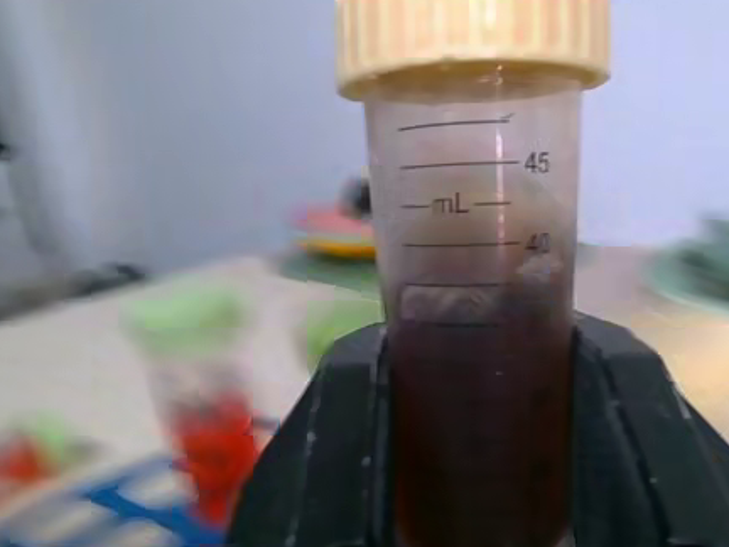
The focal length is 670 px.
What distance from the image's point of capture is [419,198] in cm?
7.7

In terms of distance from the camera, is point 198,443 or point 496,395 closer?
point 496,395

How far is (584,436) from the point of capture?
77 mm

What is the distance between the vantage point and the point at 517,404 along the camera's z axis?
3.06 inches

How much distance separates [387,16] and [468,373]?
4.1 cm

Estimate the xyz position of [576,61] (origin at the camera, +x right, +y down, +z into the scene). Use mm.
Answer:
(23, -23, 72)

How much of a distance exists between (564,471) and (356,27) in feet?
0.194

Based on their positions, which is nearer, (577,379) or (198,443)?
(577,379)

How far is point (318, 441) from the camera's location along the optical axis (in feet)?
0.219

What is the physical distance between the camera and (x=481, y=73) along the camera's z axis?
0.236ft

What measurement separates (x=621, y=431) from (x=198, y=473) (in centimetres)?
17.2

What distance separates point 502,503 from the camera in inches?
3.14

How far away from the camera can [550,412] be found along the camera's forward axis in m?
0.080

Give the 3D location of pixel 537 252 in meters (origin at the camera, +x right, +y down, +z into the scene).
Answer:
(0.020, -0.002, 0.076)

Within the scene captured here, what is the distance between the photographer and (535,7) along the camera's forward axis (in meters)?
0.069

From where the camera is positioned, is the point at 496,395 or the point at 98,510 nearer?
the point at 496,395

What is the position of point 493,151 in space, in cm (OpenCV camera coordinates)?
(1.4, -1.3, 7.4)

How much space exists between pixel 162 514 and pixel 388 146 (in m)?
0.185

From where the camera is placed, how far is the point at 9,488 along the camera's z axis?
0.336 meters

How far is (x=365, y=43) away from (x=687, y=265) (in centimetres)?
46.9
